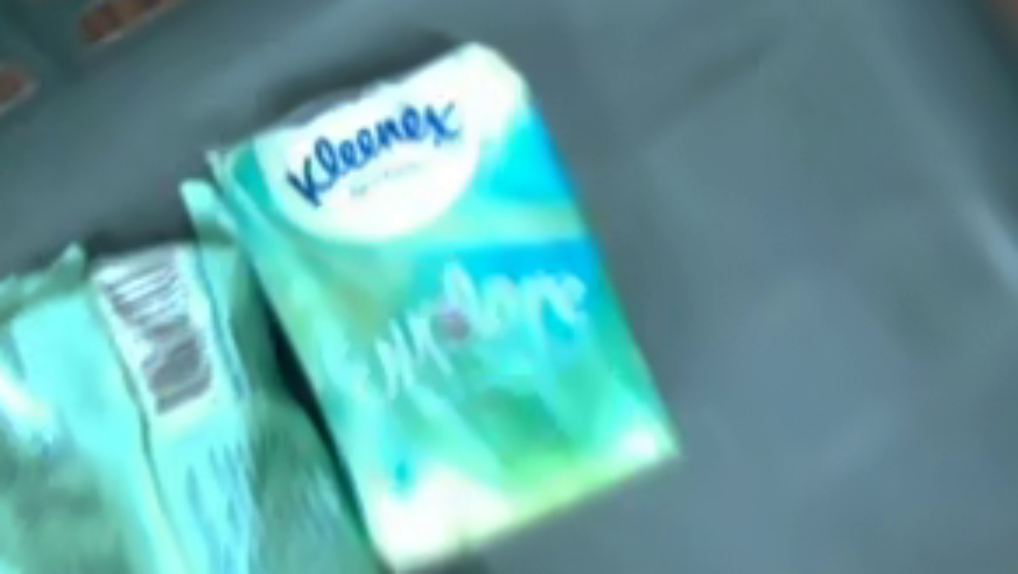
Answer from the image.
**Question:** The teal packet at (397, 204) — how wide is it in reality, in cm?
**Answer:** 5.2 cm.

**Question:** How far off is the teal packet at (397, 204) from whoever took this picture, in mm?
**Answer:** 177 mm.

